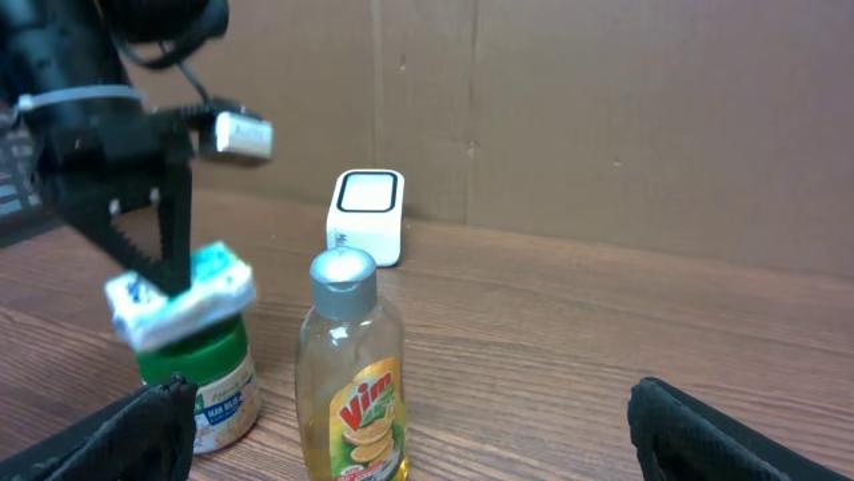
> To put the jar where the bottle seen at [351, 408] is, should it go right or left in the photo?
right
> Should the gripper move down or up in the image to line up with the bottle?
down
